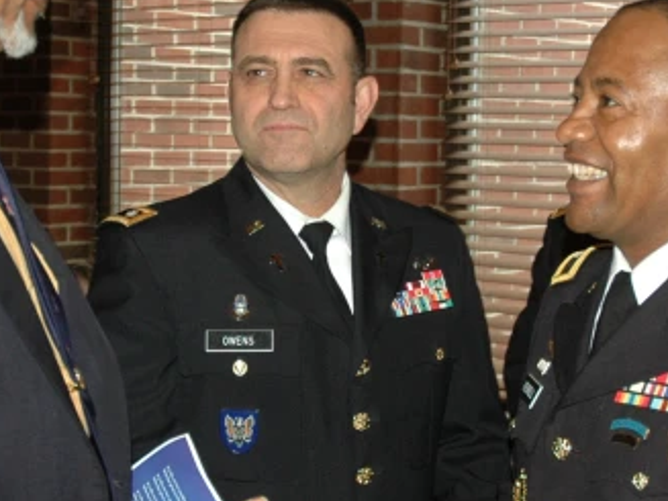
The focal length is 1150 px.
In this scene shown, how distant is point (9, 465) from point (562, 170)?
9.25ft

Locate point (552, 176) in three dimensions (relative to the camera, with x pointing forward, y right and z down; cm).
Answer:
(385, 74, -25)

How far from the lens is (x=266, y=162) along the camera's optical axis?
2308 millimetres

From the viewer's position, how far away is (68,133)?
5.10 meters

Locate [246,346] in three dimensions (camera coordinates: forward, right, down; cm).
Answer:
(219, -17, 18)

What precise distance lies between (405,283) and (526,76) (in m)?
1.75

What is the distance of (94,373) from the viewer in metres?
1.49

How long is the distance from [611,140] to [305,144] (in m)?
0.79

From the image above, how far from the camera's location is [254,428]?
2161 millimetres

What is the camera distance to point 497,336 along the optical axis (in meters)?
3.99

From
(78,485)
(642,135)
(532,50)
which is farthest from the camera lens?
(532,50)

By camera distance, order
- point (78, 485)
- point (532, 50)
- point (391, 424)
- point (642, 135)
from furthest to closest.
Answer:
point (532, 50) > point (391, 424) > point (642, 135) > point (78, 485)

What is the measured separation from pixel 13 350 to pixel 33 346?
3 centimetres

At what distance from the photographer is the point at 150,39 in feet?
16.3

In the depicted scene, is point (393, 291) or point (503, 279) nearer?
point (393, 291)

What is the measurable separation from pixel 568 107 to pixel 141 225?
194cm

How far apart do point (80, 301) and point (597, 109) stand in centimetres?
79

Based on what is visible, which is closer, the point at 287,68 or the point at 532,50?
the point at 287,68

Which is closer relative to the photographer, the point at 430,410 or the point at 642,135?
the point at 642,135

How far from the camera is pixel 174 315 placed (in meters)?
2.21

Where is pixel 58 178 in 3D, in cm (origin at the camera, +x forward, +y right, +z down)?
(507, -121, -31)

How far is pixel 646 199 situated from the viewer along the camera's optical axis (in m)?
1.66

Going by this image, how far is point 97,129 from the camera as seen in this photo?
5179 millimetres
